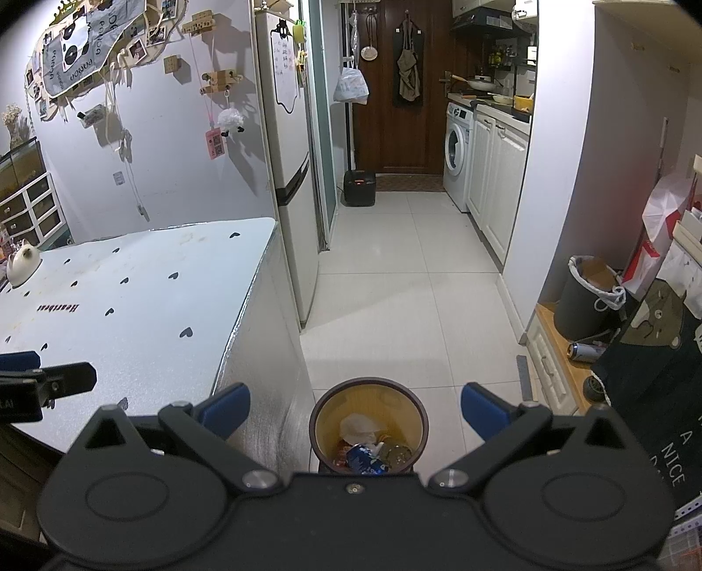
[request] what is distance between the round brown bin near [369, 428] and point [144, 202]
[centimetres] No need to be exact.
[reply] 119
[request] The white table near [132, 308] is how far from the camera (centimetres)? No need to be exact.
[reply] 58
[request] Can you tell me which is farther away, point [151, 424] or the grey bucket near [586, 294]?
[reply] grey bucket near [586, 294]
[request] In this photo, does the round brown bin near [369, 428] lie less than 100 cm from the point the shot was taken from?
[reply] Yes.
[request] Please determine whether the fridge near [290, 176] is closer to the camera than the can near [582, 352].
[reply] No.
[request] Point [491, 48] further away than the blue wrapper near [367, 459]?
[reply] Yes.
